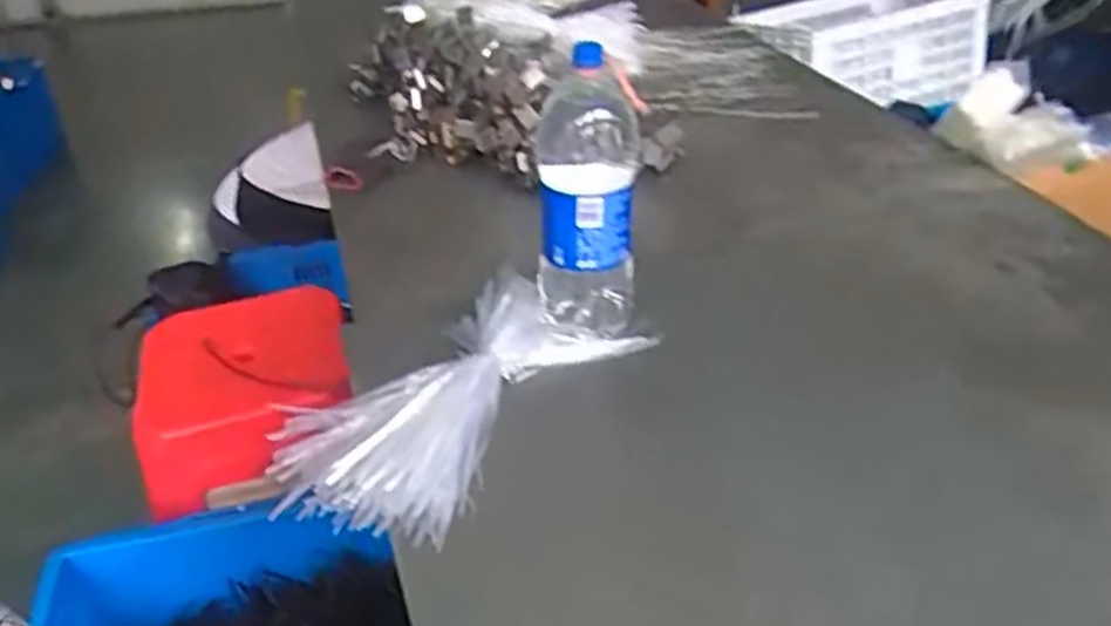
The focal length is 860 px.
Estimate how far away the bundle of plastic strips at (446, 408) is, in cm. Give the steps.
Edge pixels: (272, 519), (527, 279)
Physical size ≈ 36.6 cm
Apparent size = √((527 - 272)² + (519 - 279)²) = 350 px
Distance from the camera = focal length × physical size / apparent size = 860 × 36.6 / 350 = 89.9 cm
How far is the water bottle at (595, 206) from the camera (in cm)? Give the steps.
Edge pixels: (587, 41), (587, 337)
Physical size ≈ 31.9 cm
Apparent size = 337 - 41 = 296 px
Distance from the camera = focal length × physical size / apparent size = 860 × 31.9 / 296 = 92.7 cm
